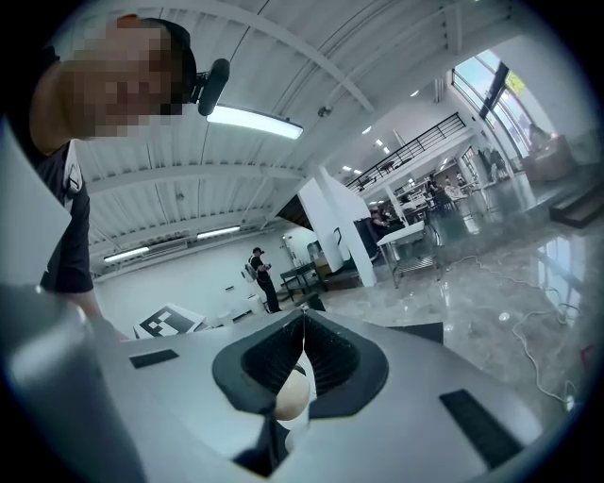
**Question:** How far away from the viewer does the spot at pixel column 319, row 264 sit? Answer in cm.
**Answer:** About 348.8 centimetres.

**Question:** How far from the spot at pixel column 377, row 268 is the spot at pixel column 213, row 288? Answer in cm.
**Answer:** Close to 439.7 centimetres.

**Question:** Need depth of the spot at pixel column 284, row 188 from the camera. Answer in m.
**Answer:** That's 3.464 metres.

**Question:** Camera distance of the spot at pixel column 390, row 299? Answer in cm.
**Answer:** 173.7 centimetres or so.

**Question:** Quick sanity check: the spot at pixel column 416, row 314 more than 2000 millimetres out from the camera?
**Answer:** No.

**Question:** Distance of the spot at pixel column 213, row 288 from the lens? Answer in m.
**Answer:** About 3.764 metres.

